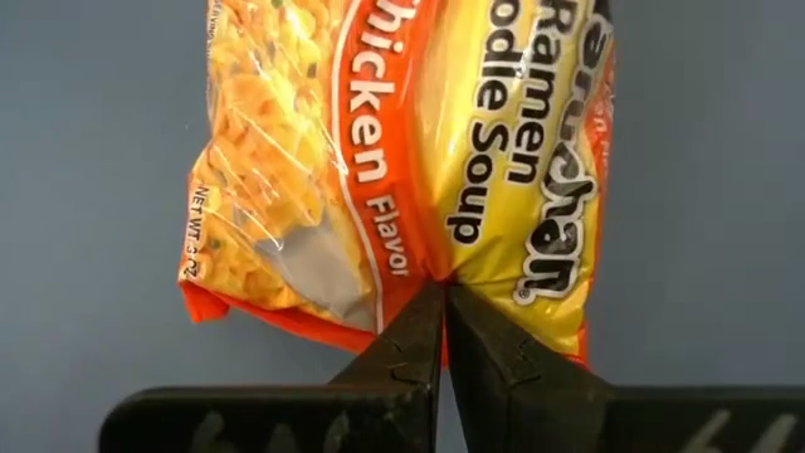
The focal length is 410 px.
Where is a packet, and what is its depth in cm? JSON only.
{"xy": [398, 170], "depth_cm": 9.2}
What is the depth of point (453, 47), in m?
0.09
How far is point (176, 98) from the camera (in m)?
0.13
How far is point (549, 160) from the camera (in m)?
0.09
